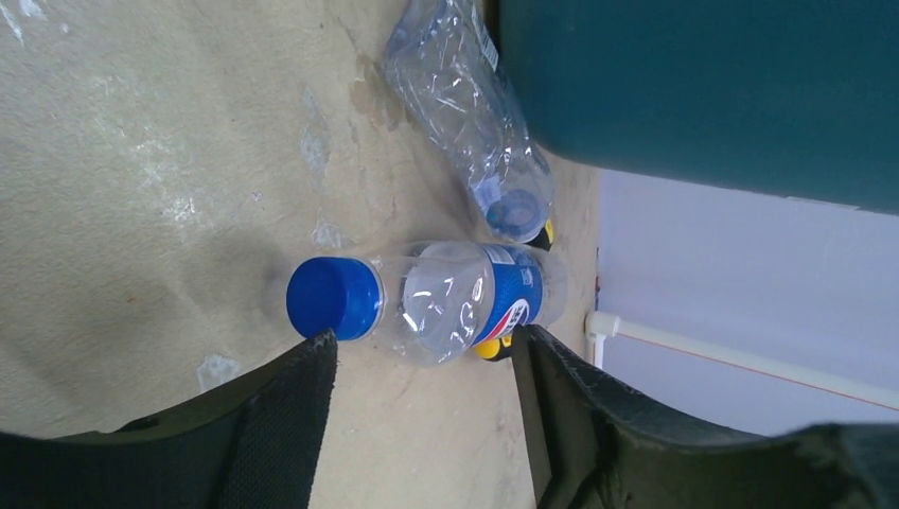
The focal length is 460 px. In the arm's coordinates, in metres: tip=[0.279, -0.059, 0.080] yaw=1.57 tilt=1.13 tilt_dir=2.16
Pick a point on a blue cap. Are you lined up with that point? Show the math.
Blue cap: pixel (332, 286)
Going straight down, the gripper lands at: (367, 315)
Offset right in the picture ≈ -0.007 m
Offset up in the picture ≈ 0.011 m
Picture right, in the arm's axes = (cos(yaw), sin(yaw)) = (cos(1.57), sin(1.57)) = (0.001, 1.000)
Picture up, in the arm's axes = (-sin(yaw), cos(yaw)) = (-1.000, 0.001)
Move = offset right * picture right + offset up * picture up = -0.007 * (0.001, 1.000) + 0.011 * (-1.000, 0.001) = (-0.011, -0.007) m
Goal = tip + move = (0.279, -0.059) + (-0.011, -0.007) = (0.268, -0.066) m
Length of the move = sqrt((-0.011)^2 + (-0.007)^2) = 0.013 m
Lined up (within 0.02 m)? 0.013 < 0.02, so yes
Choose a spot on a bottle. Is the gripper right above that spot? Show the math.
Bottle: pixel (435, 297)
Going straight down, the gripper lands at: (367, 315)
Offset right in the picture ≈ 0.032 m
Offset up in the picture ≈ -0.003 m
Picture right, in the arm's axes = (cos(yaw), sin(yaw)) = (cos(1.57), sin(1.57)) = (0.001, 1.000)
Picture up, in the arm's axes = (-sin(yaw), cos(yaw)) = (-1.000, 0.001)
Move = offset right * picture right + offset up * picture up = 0.032 * (0.001, 1.000) + (-0.003) * (-1.000, 0.001) = (0.003, 0.032) m
Goal = tip + move = (0.279, -0.059) + (0.003, 0.032) = (0.282, -0.027) m
Length of the move = sqrt(0.003^2 + 0.032^2) = 0.032 m
Lined up (within 0.02 m)? 0.032 >= 0.02, so no
